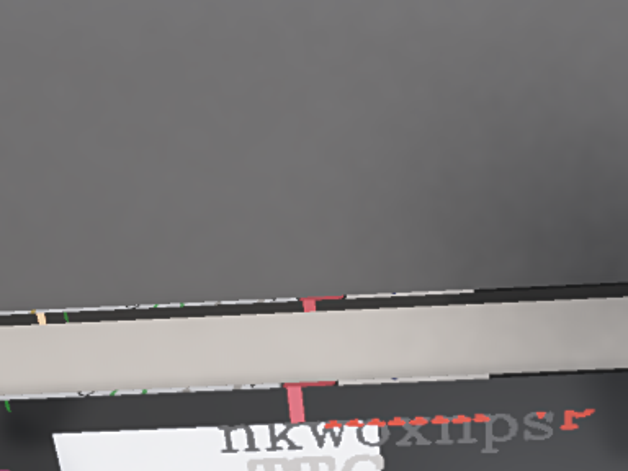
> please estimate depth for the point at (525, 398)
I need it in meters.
0.115
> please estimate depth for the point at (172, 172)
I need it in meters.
0.132
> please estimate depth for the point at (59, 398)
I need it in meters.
0.120
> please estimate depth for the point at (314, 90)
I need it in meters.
0.125
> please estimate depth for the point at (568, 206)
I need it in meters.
0.129
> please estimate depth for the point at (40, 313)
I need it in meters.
0.142
